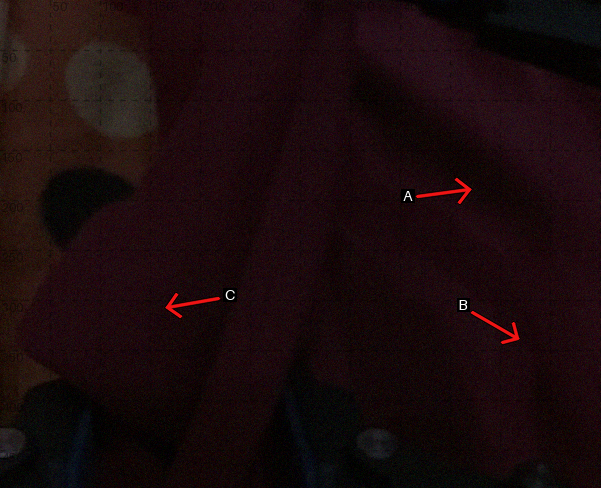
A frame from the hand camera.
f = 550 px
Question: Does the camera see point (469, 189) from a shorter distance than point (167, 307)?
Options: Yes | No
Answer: No

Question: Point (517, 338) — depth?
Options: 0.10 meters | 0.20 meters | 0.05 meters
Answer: 0.20 meters

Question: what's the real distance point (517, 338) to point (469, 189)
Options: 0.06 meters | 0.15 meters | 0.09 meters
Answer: 0.06 meters

